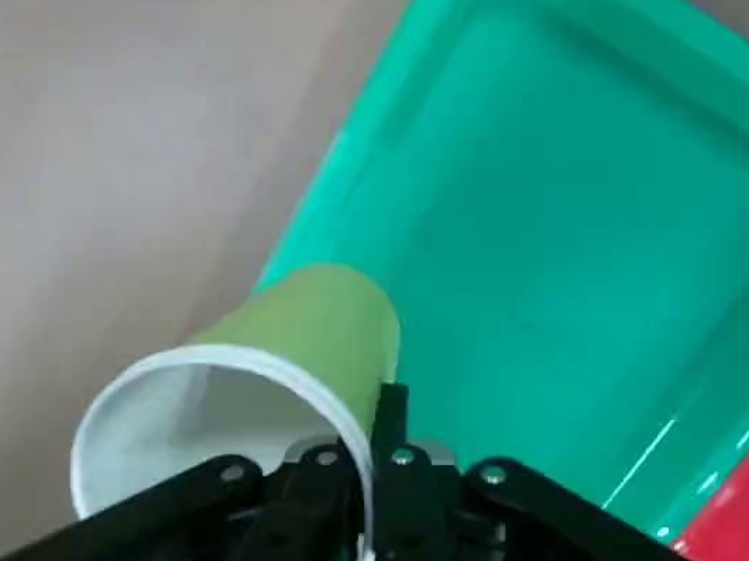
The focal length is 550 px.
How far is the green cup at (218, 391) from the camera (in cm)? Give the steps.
Physical size ~ 6.0 cm
Endpoints: (110, 383), (376, 403)
Size in the image = sqrt((376 - 110)**2 + (403 - 383)**2) = 267 px
Depth = focal length * physical size / size in the image = 550 * 6.0 / 267 = 12.4 cm
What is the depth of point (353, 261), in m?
0.298
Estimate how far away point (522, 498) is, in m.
0.096
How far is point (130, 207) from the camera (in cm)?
30.1
